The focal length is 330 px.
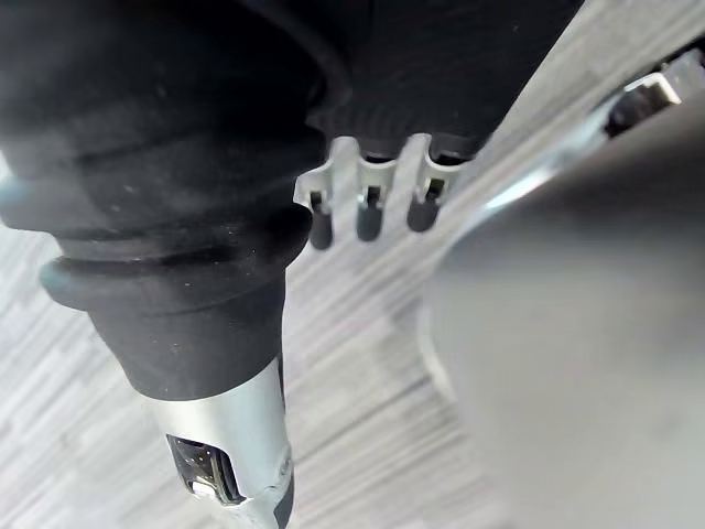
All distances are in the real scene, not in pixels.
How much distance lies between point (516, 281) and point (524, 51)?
0.128 meters

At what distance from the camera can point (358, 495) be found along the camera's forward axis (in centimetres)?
54.4

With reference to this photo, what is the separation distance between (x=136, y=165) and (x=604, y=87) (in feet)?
1.989

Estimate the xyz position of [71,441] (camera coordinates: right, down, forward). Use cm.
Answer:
(-61.3, 37.6, 73.9)

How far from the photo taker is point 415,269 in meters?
0.519

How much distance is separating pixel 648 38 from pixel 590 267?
0.518 metres

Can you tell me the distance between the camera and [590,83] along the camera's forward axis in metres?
0.450

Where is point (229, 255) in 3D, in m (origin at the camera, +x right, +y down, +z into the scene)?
(-0.019, -0.003, 0.055)

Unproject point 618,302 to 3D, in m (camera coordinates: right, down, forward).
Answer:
(0.123, 0.012, 0.145)

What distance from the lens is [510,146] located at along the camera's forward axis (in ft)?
1.582

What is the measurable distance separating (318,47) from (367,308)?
1.648 feet

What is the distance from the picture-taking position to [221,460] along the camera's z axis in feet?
0.244

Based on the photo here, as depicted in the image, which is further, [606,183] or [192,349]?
[606,183]

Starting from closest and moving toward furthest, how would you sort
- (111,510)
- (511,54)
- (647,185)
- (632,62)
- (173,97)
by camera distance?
(173,97) → (511,54) → (647,185) → (632,62) → (111,510)

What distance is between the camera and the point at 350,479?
1.798ft

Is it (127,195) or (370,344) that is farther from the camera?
(370,344)

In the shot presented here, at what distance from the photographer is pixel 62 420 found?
74.6 centimetres

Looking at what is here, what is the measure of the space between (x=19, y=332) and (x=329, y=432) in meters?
0.795

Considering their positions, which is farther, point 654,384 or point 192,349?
point 654,384

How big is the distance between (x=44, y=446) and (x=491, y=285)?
105.6 cm

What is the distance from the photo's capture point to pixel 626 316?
0.144 m

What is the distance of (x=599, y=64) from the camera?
0.446m

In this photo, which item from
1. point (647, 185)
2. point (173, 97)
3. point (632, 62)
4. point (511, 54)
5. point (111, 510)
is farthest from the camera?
point (111, 510)
